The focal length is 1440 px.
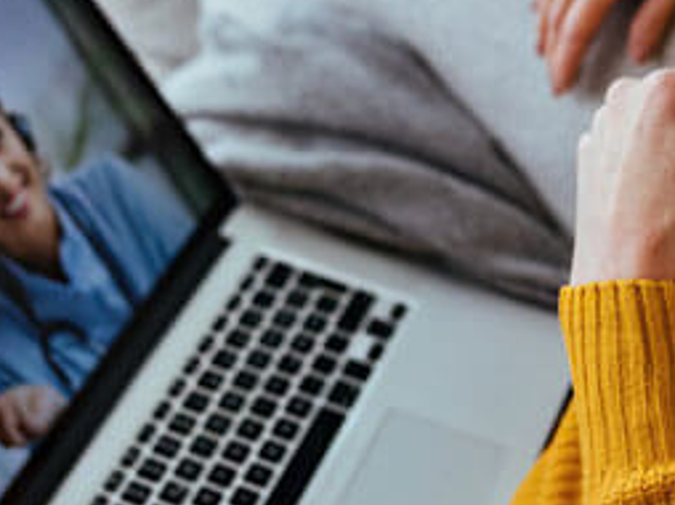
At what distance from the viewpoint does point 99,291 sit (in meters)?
1.04

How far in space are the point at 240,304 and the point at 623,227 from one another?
1.33 feet

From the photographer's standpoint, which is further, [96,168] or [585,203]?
[96,168]

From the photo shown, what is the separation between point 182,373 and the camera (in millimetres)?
1062

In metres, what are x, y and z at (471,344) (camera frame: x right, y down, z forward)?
(0.10, 0.07, 1.07)

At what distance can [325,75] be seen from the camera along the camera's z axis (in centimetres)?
111

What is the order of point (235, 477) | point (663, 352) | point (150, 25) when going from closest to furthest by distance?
point (663, 352), point (235, 477), point (150, 25)

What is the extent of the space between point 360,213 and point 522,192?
0.13 meters

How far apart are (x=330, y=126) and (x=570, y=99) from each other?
0.20m

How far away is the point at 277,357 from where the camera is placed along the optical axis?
1067 millimetres

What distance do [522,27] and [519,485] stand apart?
12.7 inches

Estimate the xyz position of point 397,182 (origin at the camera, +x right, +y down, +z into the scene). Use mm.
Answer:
(45, -54, 1085)

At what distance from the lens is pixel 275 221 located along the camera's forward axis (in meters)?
1.17

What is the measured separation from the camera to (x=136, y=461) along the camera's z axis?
1014 millimetres

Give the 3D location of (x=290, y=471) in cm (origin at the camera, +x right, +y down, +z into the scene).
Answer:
(-3, 15, 100)

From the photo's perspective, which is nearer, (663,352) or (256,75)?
(663,352)

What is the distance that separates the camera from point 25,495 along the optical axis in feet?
3.25

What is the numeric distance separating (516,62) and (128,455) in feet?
1.30

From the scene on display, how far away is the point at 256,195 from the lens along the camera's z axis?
1.17 m

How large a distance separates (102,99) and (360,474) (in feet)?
1.09

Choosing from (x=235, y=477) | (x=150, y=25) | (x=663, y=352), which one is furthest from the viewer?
(x=150, y=25)

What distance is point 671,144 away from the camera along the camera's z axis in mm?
771

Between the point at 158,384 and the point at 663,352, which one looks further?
the point at 158,384
